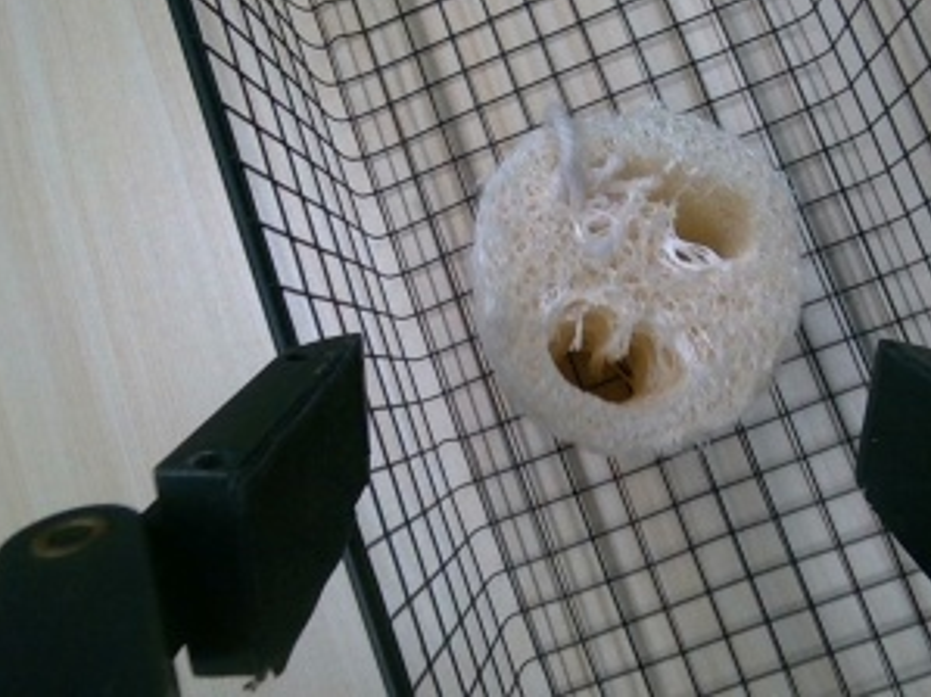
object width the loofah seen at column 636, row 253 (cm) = 5.8
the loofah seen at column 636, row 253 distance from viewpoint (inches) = 4.7
